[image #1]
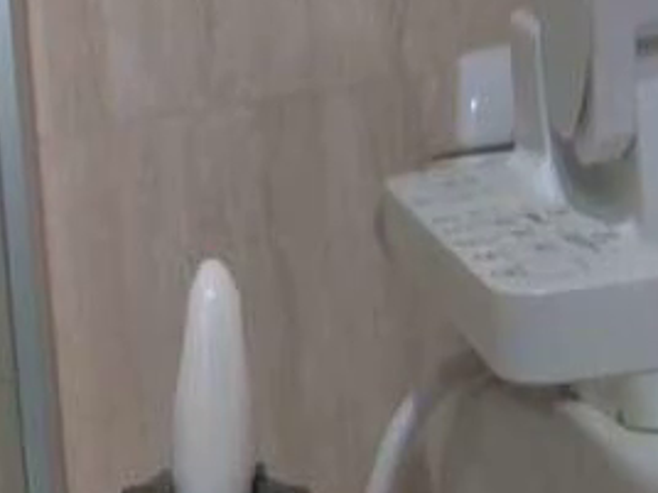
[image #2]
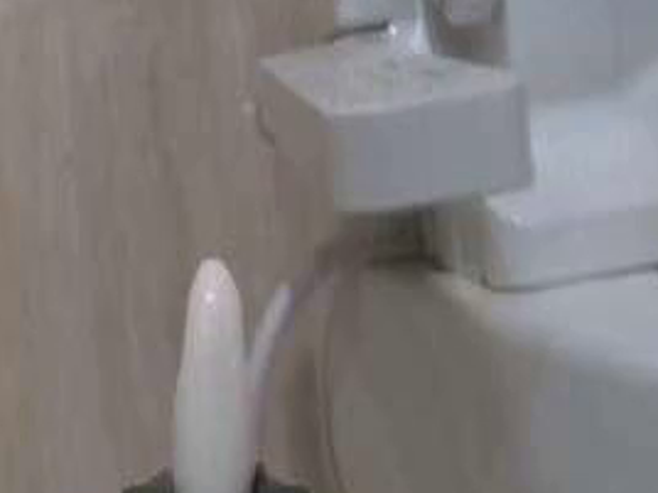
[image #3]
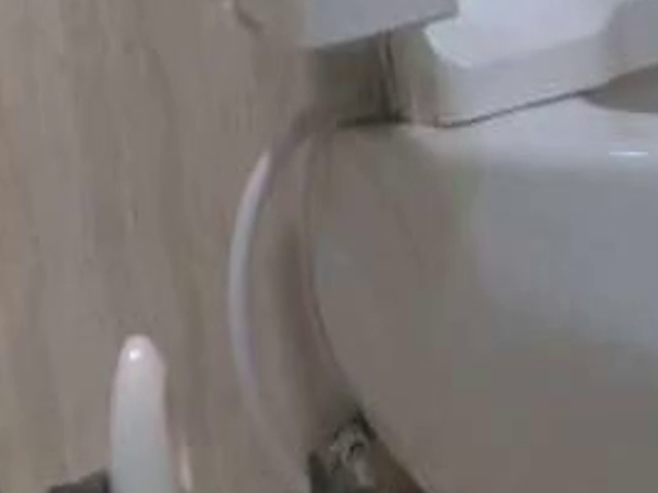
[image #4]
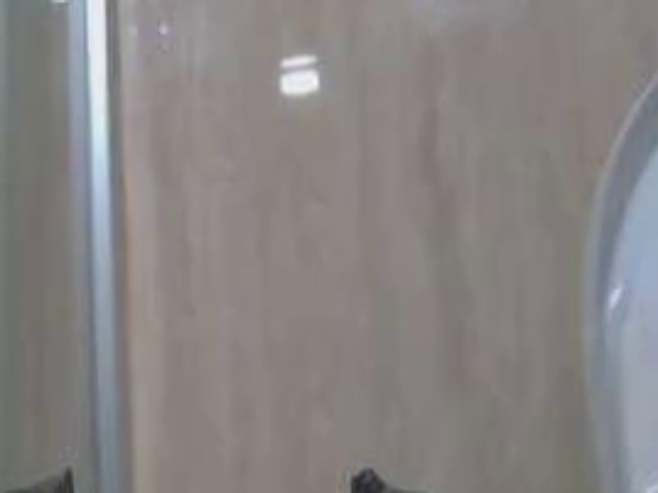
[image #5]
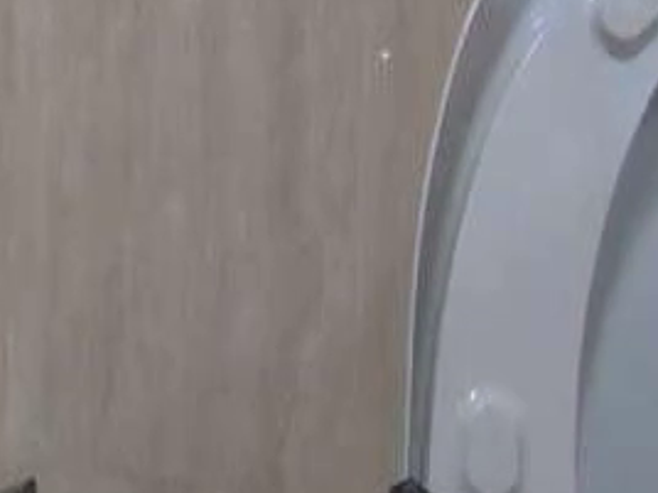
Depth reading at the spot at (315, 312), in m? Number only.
0.818
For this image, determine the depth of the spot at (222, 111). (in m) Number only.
0.806
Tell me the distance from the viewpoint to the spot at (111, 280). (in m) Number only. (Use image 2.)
0.698
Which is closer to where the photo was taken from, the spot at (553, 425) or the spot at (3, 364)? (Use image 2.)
spot at (553, 425)
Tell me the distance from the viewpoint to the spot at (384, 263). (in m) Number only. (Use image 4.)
0.886
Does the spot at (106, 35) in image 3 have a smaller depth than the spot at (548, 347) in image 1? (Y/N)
N
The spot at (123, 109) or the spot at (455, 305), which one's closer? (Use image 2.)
spot at (455, 305)
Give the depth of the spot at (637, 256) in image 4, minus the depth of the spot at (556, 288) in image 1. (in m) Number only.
0.343
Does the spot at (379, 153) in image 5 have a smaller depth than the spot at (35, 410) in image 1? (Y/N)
N
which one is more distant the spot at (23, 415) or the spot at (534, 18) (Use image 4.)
spot at (534, 18)
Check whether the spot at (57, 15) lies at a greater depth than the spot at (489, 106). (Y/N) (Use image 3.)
Y
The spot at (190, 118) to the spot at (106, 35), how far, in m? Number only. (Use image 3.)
0.101
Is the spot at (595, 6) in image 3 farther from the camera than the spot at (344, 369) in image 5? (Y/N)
N
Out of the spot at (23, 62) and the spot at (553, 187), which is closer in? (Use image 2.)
spot at (553, 187)
